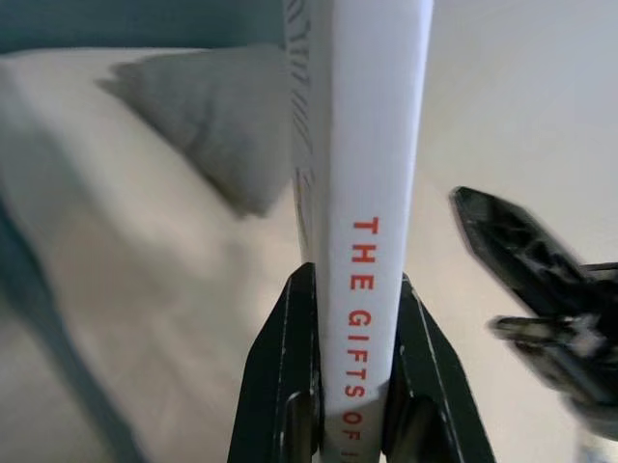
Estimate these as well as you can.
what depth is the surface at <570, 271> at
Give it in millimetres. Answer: Around 163 mm.
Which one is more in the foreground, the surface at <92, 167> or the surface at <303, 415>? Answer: Should be the surface at <303, 415>.
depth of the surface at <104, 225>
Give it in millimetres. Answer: About 444 mm from the camera.
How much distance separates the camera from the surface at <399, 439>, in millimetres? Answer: I'd estimate 68 mm.
